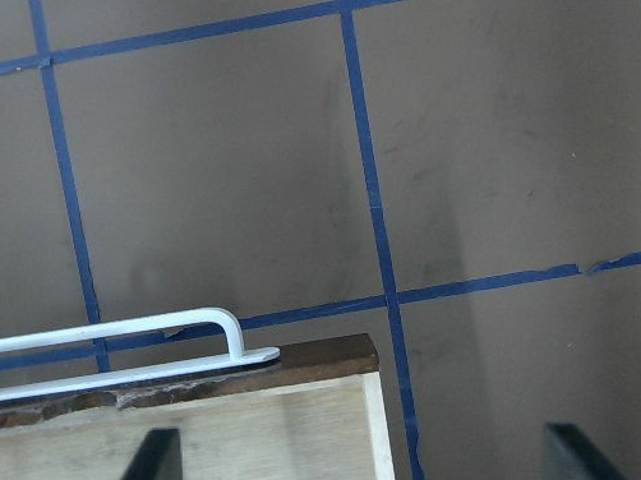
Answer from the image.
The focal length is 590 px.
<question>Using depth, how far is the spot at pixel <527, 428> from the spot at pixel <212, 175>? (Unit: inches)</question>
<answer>Somewhere around 13.3in.</answer>
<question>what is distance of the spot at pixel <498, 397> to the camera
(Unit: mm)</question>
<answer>About 499mm.</answer>
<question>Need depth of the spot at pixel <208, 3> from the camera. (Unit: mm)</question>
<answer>It's 463mm away.</answer>
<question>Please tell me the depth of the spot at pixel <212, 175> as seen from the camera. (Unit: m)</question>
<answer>About 0.479m from the camera.</answer>
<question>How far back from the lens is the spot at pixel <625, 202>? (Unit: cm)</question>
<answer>48.0cm from the camera.</answer>
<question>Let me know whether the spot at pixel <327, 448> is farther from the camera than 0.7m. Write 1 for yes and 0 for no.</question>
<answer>0</answer>
